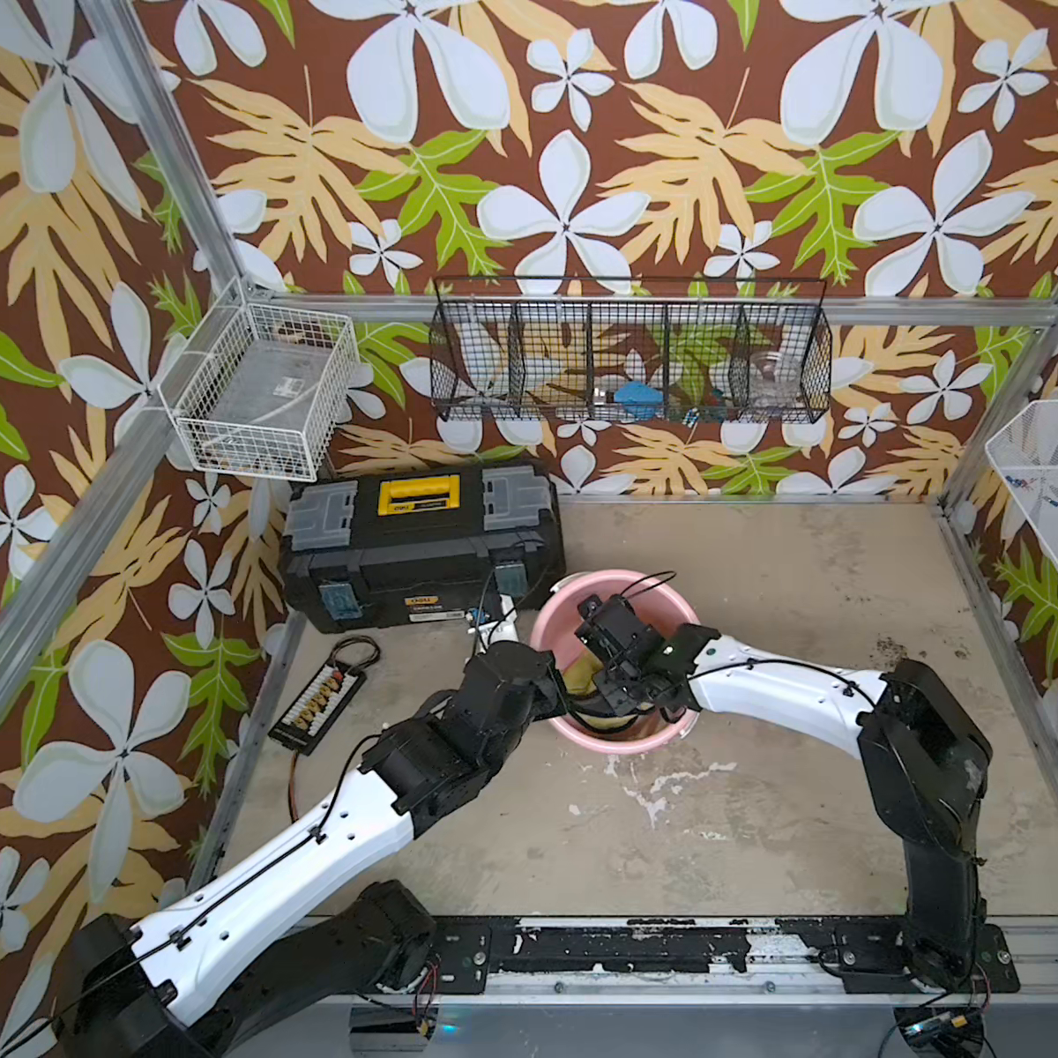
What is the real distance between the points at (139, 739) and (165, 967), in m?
0.438
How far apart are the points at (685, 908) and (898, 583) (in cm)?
65.4
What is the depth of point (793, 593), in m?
1.092
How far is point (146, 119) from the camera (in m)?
0.753
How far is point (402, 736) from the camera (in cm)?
54.7
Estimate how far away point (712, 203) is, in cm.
84.9
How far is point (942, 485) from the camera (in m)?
1.253
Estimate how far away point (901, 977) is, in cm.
74.5
